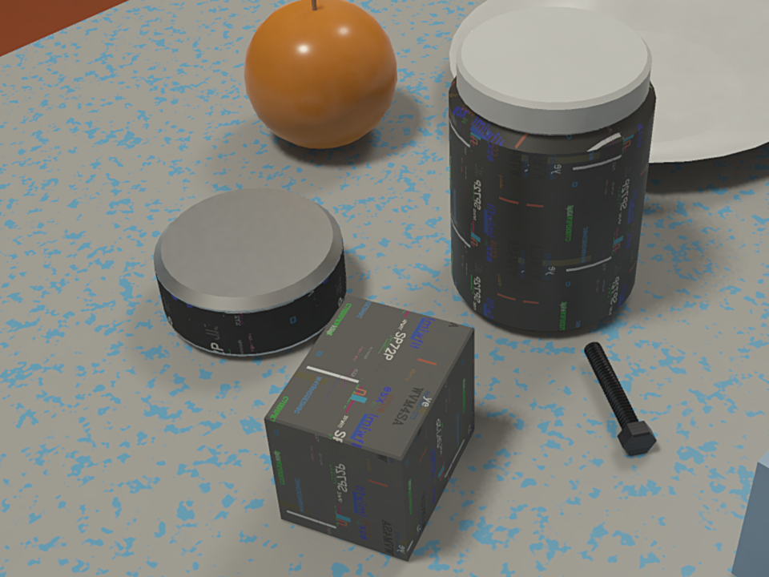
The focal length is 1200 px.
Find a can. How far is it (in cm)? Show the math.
Pixel: (251, 272)
Edges: (159, 287), (344, 256)
Size in the image = √((344 - 159)² + (287 - 256)²) = 188 px
Physical size ≈ 8.2 cm
Depth = focal length · physical size / size in the image = 1200 · 8.2 / 188 = 52.3 cm
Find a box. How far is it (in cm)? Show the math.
Pixel: (373, 425)
Edges: (331, 535), (407, 310)
Size in the image = √((407 - 331)² + (535 - 310)²) = 237 px
Physical size ≈ 8.9 cm
Depth = focal length · physical size / size in the image = 1200 · 8.9 / 237 = 45.1 cm
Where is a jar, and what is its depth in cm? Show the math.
Pixel: (549, 166)
Edges: (449, 169), (647, 169)
Size in the image = 647 - 449 = 198 px
Physical size ≈ 8.1 cm
Depth = focal length · physical size / size in the image = 1200 · 8.1 / 198 = 49.1 cm
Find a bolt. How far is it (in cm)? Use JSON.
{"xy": [630, 425], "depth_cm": 47.5}
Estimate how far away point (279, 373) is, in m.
0.524
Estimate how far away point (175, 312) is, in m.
0.528
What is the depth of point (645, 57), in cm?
47.6
